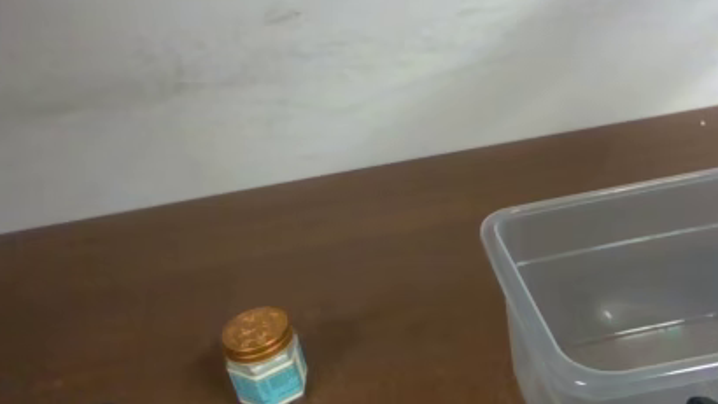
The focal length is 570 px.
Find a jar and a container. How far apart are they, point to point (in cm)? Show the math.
Jar: at (265, 362), depth ≈ 31.4 cm
Container: at (668, 292), depth ≈ 33.7 cm
Offset across the image ≈ 23.7 cm
Depth offset = 33.7 − 31.4 = 2.3 cm
Total distance = √(offset across the image² + depth offset²) = √(23.7² + 2.3²) = 23.8 cm
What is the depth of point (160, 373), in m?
0.378
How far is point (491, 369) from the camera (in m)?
0.340
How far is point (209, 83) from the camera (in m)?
0.562
